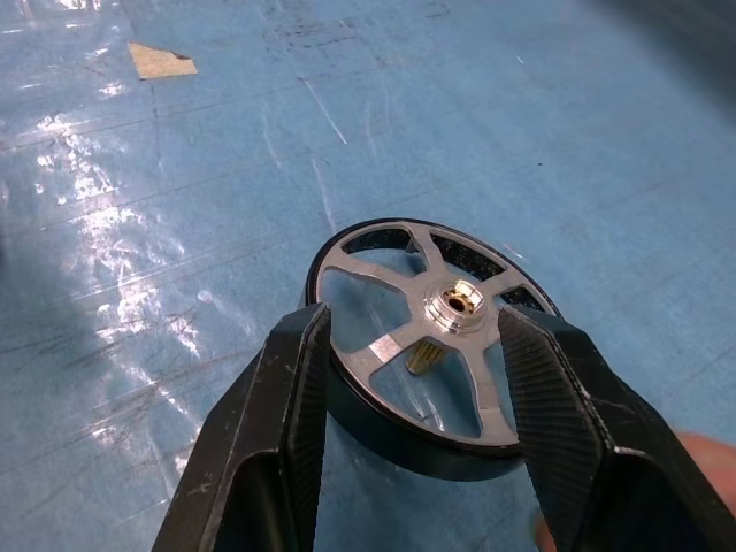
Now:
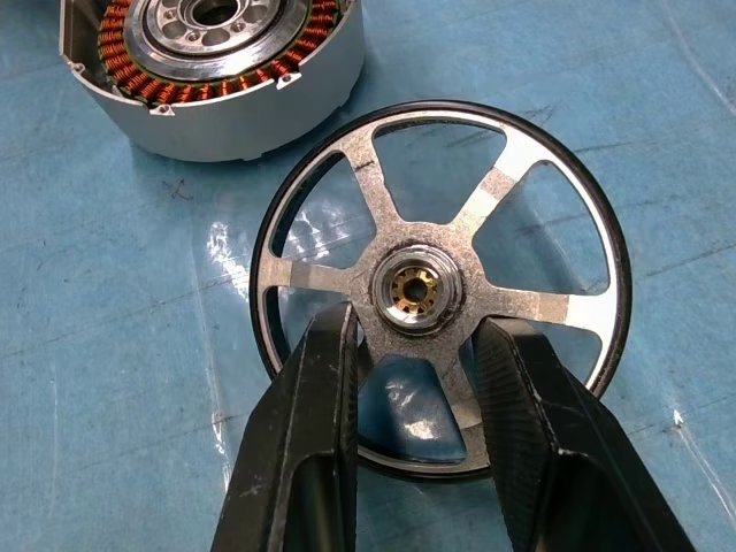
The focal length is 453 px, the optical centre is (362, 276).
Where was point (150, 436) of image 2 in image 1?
out of view
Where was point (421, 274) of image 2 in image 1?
moved
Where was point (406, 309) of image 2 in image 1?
moved
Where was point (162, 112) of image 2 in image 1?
out of view
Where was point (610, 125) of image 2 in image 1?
[252, 328]
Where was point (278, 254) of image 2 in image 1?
moved
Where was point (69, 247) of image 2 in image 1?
out of view
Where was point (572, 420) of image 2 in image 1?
on the gripper
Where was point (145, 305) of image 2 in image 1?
out of view
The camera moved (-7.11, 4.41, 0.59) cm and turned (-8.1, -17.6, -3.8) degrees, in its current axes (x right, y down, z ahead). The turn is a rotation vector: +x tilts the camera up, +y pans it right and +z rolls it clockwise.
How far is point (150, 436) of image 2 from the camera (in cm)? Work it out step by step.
In image 1: out of view, so can't triangulate
Estimated depth ≈ 12.3 cm
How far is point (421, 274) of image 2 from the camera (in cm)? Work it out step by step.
In image 1: it moved, so can't triangulate
Estimated depth ≈ 9.4 cm
